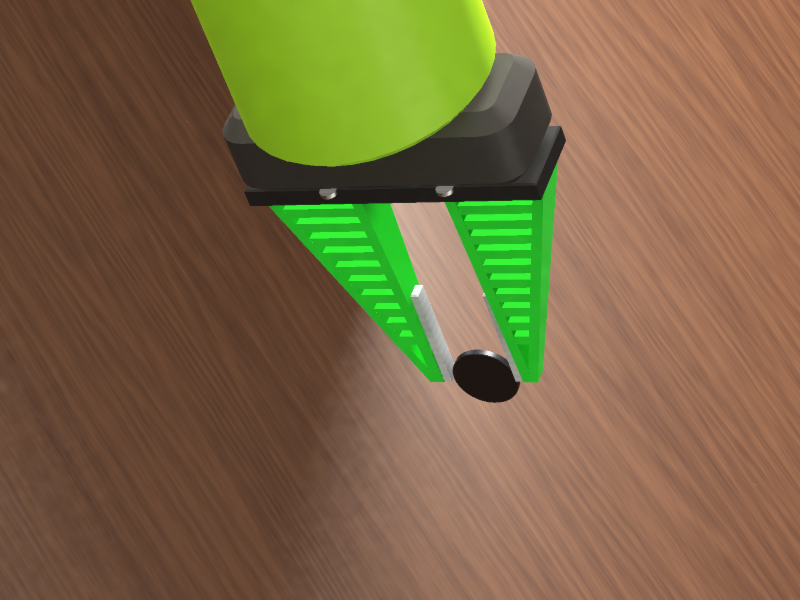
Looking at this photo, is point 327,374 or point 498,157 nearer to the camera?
point 498,157

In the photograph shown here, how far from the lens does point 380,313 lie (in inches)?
35.91

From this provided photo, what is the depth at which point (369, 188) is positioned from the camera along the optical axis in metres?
0.867

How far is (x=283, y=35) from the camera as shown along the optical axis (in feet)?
2.643

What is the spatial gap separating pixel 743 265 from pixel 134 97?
38.2 cm

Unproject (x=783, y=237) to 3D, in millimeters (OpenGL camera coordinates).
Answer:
(235, 38, -2010)

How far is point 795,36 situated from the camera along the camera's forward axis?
2.081 m

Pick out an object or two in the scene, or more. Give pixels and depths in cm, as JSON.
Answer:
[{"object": "coin", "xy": [485, 376], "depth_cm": 92.2}]

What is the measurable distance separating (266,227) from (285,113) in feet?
3.651

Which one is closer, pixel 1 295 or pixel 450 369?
pixel 450 369

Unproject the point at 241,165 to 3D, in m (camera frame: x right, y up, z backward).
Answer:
(-0.042, 0.036, -0.871)

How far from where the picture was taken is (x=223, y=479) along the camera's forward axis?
1.856m

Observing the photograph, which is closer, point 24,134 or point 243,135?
point 243,135

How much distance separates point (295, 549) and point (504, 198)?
39.75 inches

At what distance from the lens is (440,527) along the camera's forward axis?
6.140 feet

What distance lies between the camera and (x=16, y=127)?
193.2 centimetres

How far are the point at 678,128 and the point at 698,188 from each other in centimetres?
4.3

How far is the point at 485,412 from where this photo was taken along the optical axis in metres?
1.911
